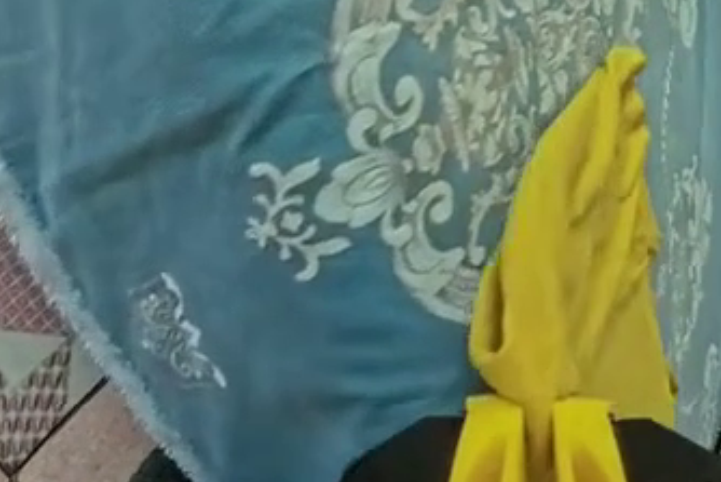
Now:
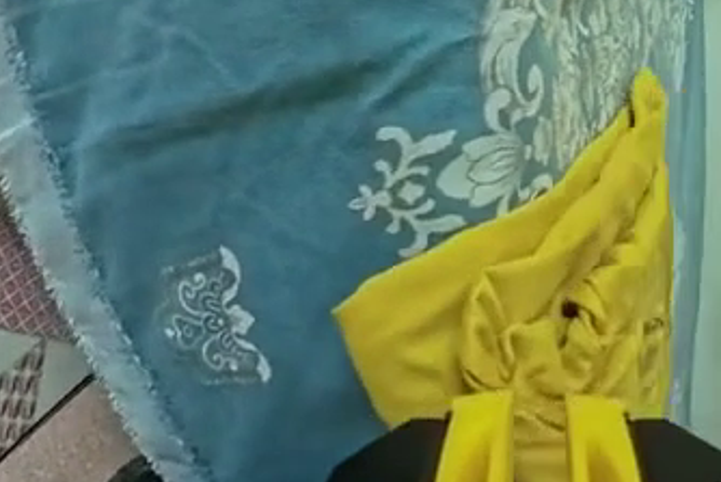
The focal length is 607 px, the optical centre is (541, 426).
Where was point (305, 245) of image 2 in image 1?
[221, 271]
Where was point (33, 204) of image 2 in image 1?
[22, 233]
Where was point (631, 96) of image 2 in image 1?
[607, 65]
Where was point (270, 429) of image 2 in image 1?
[238, 429]
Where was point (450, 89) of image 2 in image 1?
[308, 118]
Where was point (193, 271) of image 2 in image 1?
[147, 292]
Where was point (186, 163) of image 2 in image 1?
[118, 202]
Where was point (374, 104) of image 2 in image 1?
[240, 144]
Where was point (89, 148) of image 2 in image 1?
[49, 188]
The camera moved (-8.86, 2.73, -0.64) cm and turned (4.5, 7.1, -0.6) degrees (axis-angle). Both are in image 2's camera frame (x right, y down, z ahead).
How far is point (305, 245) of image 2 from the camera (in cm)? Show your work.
Same point in image 1: (221, 271)
Lens distortion: too large to triangulate
Depth by eye ≈ 28.2 cm
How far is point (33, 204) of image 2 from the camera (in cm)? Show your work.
Same point in image 1: (22, 233)
Lens distortion: too large to triangulate
Depth by eye ≈ 31.5 cm
